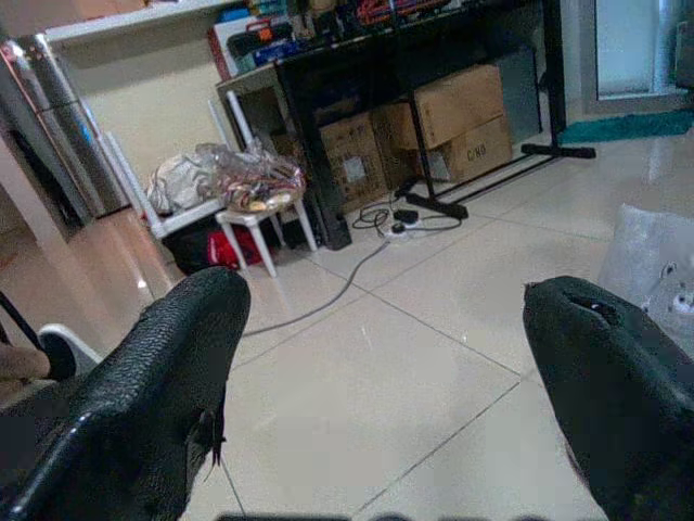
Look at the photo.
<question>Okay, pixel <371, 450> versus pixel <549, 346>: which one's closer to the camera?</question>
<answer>pixel <549, 346></answer>
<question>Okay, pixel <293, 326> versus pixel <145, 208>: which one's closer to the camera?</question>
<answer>pixel <293, 326></answer>
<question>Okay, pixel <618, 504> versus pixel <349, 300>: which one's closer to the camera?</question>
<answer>pixel <618, 504></answer>
